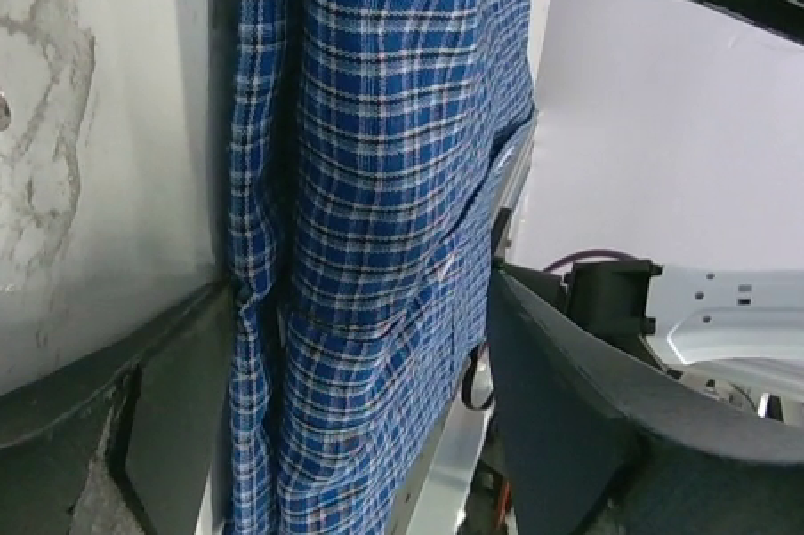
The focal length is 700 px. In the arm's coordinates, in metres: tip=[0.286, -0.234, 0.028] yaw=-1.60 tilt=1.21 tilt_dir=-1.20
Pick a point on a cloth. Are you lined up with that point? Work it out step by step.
Cloth: at (386, 105)
Going straight down, the gripper lands at: (350, 294)
Offset right in the image ≈ 0.006 m
Offset up in the image ≈ 0.042 m
Image right, in the arm's axes = (cos(yaw), sin(yaw)) = (cos(-1.60), sin(-1.60)) = (-0.029, -1.000)
Image up, in the arm's axes = (-sin(yaw), cos(yaw)) = (1.000, -0.029)
Move = offset right · image right + offset up · image up = 0.006 · (-0.029, -1.000) + 0.042 · (1.000, -0.029) = (0.042, -0.007) m
New position = tip + move = (0.286, -0.234) + (0.042, -0.007) = (0.328, -0.241) m
Distance to move = √(0.042² + (-0.007)²) = 0.043 m
Lined up (within 0.02 m)? 0.043 ≥ 0.02, so no
